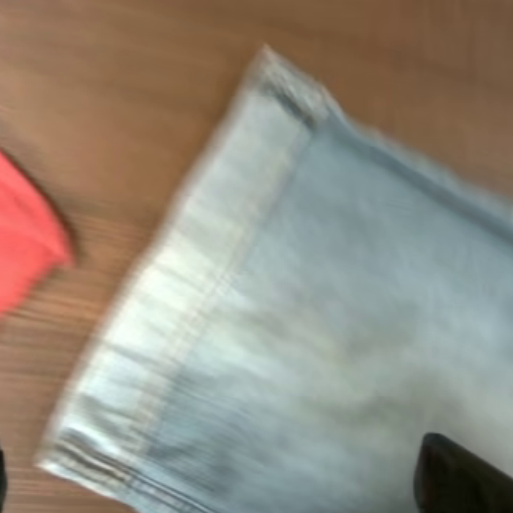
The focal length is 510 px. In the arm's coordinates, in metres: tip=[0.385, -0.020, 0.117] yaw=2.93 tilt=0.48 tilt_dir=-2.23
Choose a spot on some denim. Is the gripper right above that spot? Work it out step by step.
Denim: pixel (360, 309)
Spot straight below the gripper: (148, 350)
Gap right in the picture ≈ 0.101 m
Gap up in the picture ≈ 0.017 m
Picture right, in the arm's axes = (cos(yaw), sin(yaw)) = (cos(2.93), sin(2.93)) = (-0.978, 0.210)
Picture up, in the arm's axes = (-sin(yaw), cos(yaw)) = (-0.210, -0.978)
Move = gap right × picture right + gap up × picture up = 0.101 × (-0.978, 0.210) + 0.017 × (-0.210, -0.978) = (-0.102, 0.005) m
Goal = tip + move = (0.385, -0.020) + (-0.102, 0.005) = (0.283, -0.015) m
Length of the move = √((-0.102)² + 0.005²) = 0.102 m
Lined up (within 0.02 m)? 0.102 ≥ 0.02, so no
